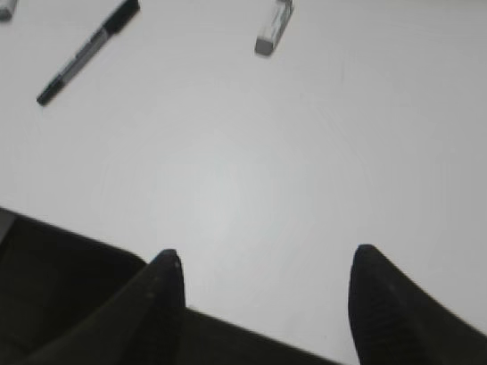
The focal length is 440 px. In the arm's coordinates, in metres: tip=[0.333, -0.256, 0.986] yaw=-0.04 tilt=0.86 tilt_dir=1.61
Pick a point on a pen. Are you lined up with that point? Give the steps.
Pen: at (88, 48)
Spot straight below the gripper: (290, 349)
Error right in the image ≈ -0.180 m
Error up in the image ≈ 0.266 m
Image right, in the arm's axes = (cos(yaw), sin(yaw)) = (cos(-0.04), sin(-0.04)) = (0.999, -0.040)
Image up, in the arm's axes = (-sin(yaw), cos(yaw)) = (0.040, 0.999)
Move = error right × image right + error up × image up = -0.180 × (0.999, -0.040) + 0.266 × (0.040, 0.999) = (-0.169, 0.273) m
New position = tip + move = (0.333, -0.256) + (-0.169, 0.273) = (0.164, 0.017) m
Length of the move = √((-0.169)² + 0.273²) = 0.321 m
Lined up (within 0.02 m)? 0.321 ≥ 0.02, so no
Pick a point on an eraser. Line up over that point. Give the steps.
Eraser: at (273, 23)
Spot straight below the gripper: (290, 349)
Error right in the image ≈ -0.007 m
Error up in the image ≈ 0.286 m
Image right, in the arm's axes = (cos(yaw), sin(yaw)) = (cos(-0.04), sin(-0.04)) = (0.999, -0.040)
Image up, in the arm's axes = (-sin(yaw), cos(yaw)) = (0.040, 0.999)
Move = error right × image right + error up × image up = -0.007 × (0.999, -0.040) + 0.286 × (0.040, 0.999) = (0.004, 0.286) m
New position = tip + move = (0.333, -0.256) + (0.004, 0.286) = (0.337, 0.030) m
Length of the move = √(0.004² + 0.286²) = 0.286 m
Lined up before the move (within 0.02 m)? 0.286 ≥ 0.02, so no
